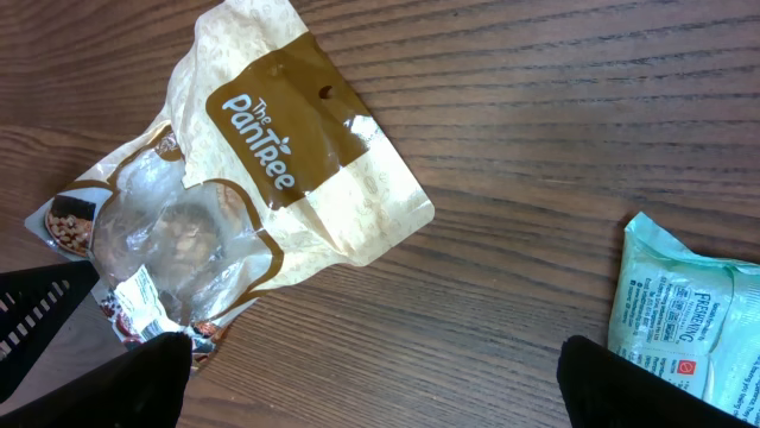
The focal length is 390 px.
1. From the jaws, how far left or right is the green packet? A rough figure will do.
right by 10 cm
